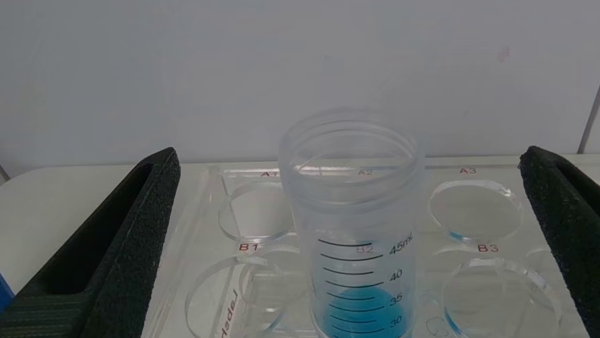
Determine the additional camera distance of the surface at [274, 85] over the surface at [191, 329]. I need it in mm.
46 millimeters
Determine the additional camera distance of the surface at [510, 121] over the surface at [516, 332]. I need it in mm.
73 millimeters
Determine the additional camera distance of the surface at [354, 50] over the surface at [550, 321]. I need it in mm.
59 millimeters
